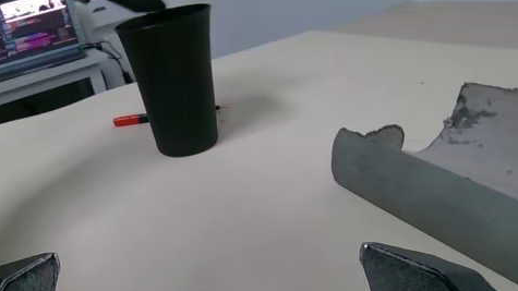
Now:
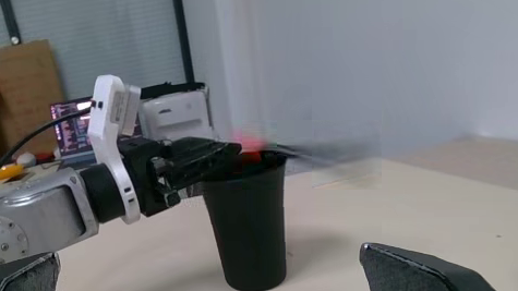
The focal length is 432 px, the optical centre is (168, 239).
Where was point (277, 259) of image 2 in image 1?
[208, 120]
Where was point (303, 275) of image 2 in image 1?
[237, 136]
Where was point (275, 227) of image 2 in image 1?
[203, 84]
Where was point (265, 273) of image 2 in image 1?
[197, 134]
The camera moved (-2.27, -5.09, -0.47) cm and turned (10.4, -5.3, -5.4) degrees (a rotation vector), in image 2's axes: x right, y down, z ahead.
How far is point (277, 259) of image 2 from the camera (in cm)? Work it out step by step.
Match in image 1: (208, 120)
Lens distortion: small
With the camera's turn undone = (208, 120) rotated by (-10.4, 5.3, 5.4) degrees = (254, 206)
Parallax in y = 206 − 259 = -53 px
Pixels from centre = 206 − 239 = -33 px
Depth = (focal length × move down − pixels from centre × move ahead) / parallax = (432 × (-5.09) − (-33) × (-0.47)) / (-53) = (-2198.88 − 15.51) / (-53) = -2214.39 / (-53) = 41.8 cm
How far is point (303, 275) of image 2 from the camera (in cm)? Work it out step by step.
Match in image 1: (237, 136)
Lens distortion: small
With the camera's turn undone = (237, 136) rotated by (-10.4, 5.3, 5.4) degrees = (282, 224)
Parallax in y = 224 − 275 = -51 px
Pixels from centre = 224 − 239 = -15 px
Depth = (focal length × move down − pixels from centre × move ahead) / parallax = (432 × (-5.09) − (-15) × (-0.47)) / (-51) = (-2198.88 − 7.05) / (-51) = -2205.93 / (-51) = 43.3 cm
